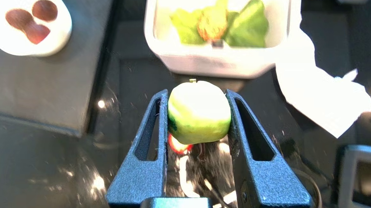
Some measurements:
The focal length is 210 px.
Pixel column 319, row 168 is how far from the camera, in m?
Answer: about 0.301 m
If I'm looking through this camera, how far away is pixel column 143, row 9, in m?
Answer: about 0.348 m
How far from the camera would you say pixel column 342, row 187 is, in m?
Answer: about 0.283 m
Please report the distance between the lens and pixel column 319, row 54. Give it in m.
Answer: about 0.318 m
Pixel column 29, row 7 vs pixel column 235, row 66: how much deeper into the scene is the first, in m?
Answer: about 0.075 m
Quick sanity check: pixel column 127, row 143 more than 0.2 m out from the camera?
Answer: yes
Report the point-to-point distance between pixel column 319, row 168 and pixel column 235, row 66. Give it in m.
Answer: about 0.197 m
